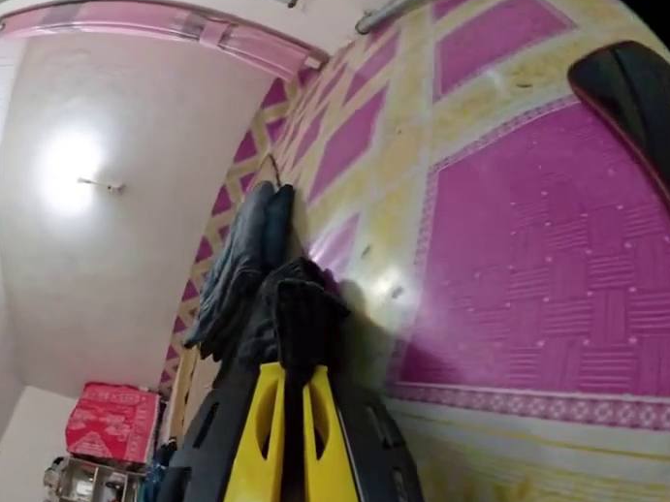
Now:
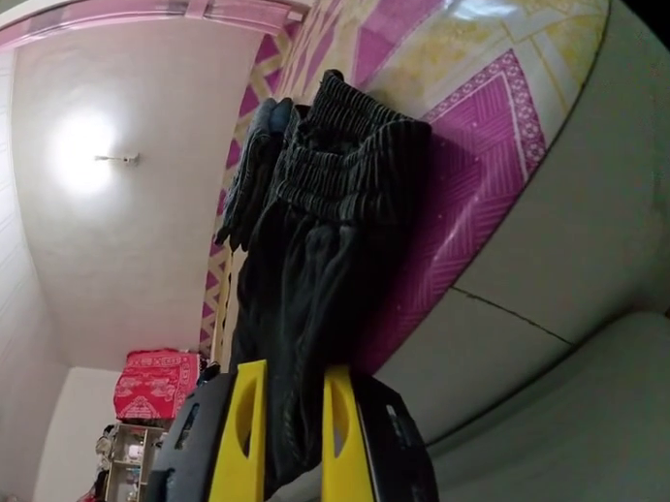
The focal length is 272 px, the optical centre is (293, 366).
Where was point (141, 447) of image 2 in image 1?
[90, 484]
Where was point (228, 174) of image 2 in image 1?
[213, 222]
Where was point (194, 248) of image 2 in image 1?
[166, 290]
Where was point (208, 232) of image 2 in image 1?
[183, 276]
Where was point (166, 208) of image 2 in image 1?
[143, 246]
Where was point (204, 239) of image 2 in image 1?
[177, 283]
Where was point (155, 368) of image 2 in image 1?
[112, 404]
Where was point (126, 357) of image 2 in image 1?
[84, 386]
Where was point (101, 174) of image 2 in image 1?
[82, 197]
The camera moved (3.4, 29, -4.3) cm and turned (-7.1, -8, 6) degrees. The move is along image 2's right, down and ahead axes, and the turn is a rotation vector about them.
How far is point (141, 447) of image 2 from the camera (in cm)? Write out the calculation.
Same point in image 1: (90, 484)
Lens distortion: too large to triangulate
Estimated depth ≈ 333.6 cm
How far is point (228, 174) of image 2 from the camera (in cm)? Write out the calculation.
Same point in image 1: (213, 222)
Lens distortion: too large to triangulate
Estimated depth ≈ 202.0 cm
